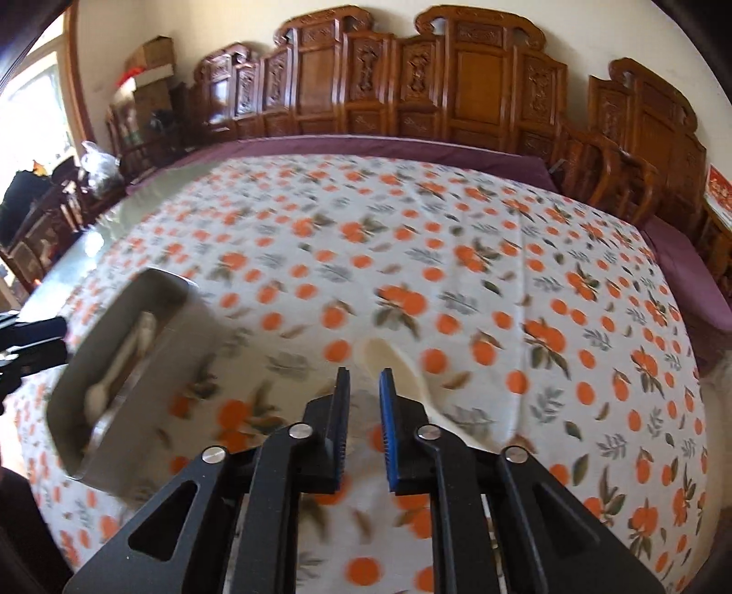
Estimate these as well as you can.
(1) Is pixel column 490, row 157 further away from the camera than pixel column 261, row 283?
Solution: yes
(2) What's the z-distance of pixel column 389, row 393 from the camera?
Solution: ~0.102 meters
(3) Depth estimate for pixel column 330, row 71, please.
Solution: ~0.919 meters
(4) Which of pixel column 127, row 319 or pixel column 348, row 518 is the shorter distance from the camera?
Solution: pixel column 348, row 518
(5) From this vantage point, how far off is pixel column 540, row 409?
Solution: ~0.174 meters
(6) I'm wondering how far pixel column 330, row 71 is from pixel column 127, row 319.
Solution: ~1.282 meters
